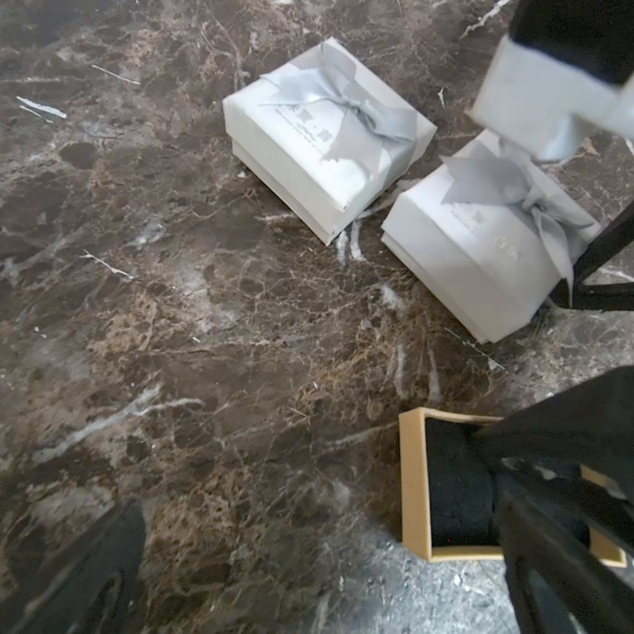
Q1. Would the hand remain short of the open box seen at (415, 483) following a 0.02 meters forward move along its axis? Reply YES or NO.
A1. YES

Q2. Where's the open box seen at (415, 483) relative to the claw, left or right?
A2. right

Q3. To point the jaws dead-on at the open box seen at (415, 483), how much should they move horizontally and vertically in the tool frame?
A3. 0.036 meters right, 0.026 meters down

